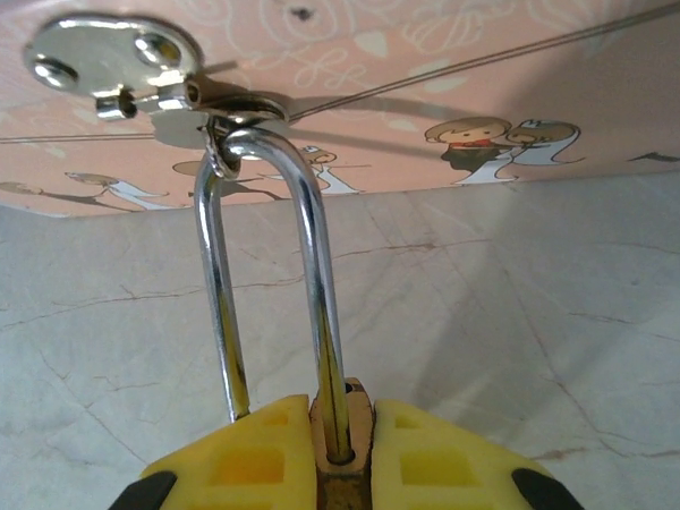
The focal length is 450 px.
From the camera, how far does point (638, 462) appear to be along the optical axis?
91 mm

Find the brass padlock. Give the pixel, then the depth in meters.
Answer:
(343, 435), 0.074 meters

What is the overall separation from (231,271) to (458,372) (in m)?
0.069

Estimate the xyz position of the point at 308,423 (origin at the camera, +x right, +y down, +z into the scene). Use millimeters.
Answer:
(-6, 30, 79)

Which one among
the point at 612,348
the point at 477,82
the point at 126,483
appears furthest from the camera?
the point at 126,483

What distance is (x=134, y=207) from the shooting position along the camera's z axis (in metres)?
0.141

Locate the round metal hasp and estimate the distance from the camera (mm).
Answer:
(137, 56), 60 mm

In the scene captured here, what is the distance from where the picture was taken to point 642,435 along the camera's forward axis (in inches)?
3.58

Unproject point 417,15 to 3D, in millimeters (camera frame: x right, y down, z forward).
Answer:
(9, -29, 54)

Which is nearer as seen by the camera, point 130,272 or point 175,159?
point 175,159

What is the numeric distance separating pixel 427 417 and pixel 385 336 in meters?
0.034

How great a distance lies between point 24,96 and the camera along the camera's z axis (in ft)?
0.233

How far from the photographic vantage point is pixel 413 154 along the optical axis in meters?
0.095

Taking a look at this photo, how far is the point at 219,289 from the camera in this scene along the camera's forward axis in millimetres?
85

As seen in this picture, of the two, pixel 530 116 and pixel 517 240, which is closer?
pixel 530 116

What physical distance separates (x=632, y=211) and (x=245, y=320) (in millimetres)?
100

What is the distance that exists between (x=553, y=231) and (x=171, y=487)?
0.300 ft

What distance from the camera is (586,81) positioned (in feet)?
0.220

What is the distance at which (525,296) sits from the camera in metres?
0.103
